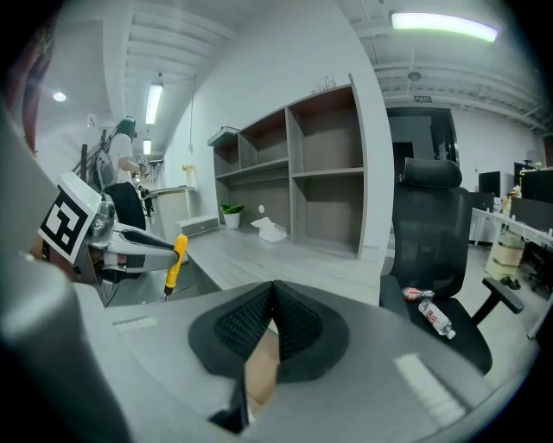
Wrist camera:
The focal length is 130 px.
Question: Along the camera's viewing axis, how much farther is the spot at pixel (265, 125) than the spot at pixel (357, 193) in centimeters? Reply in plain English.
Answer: Something like 11.6cm.

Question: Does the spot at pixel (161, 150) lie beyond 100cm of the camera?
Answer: yes

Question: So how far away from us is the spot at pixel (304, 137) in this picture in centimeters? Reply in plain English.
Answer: I'd say 51.1cm.

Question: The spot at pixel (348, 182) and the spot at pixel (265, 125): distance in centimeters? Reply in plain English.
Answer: Straight line: 45.8cm.

